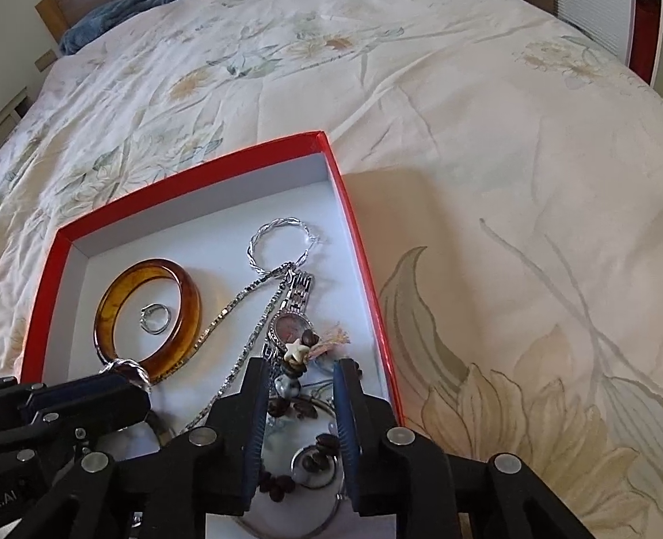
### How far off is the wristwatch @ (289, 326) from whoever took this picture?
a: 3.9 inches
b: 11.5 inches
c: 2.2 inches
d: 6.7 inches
d

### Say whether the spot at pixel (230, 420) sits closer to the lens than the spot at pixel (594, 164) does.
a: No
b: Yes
b

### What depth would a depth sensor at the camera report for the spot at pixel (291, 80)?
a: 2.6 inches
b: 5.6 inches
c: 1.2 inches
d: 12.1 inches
d

